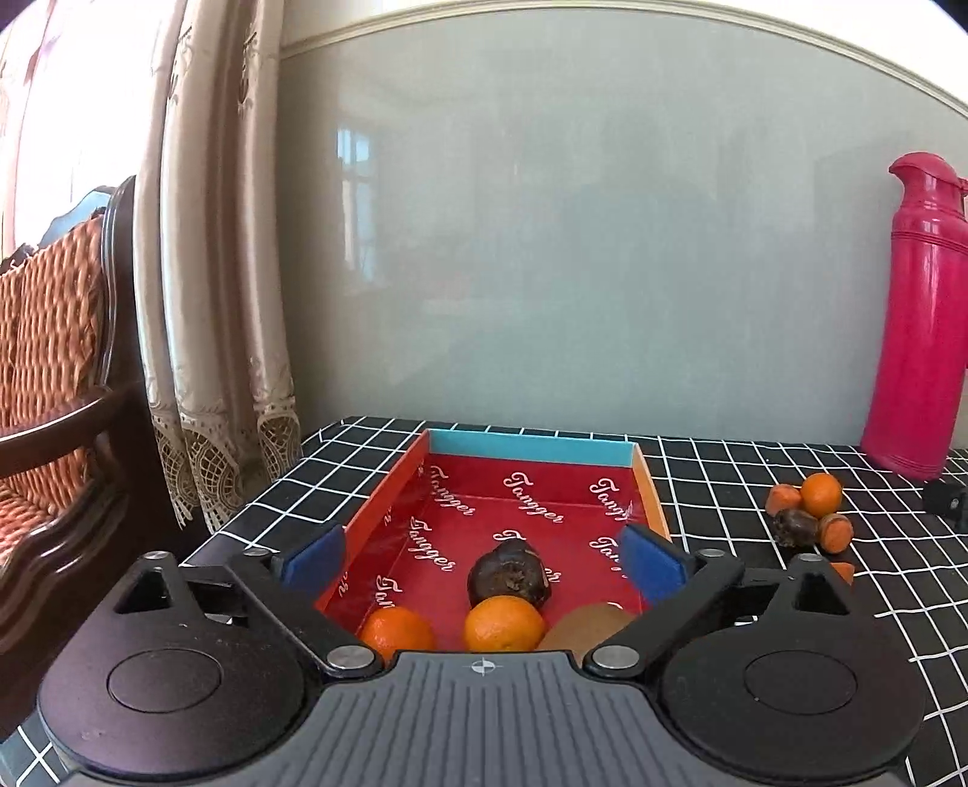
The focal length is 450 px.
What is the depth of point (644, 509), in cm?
28.4
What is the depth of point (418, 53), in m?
0.437
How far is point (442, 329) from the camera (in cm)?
55.6
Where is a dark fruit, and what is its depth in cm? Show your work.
Position in the image: (512, 569)
Edge pixels: (469, 572), (545, 574)
Apparent size = √((545 - 469)² + (574 - 572)²) = 76 px
True size ≈ 4.3 cm
Distance from the camera = focal length · true size / apparent size = 450 · 4.3 / 76 = 25.5 cm
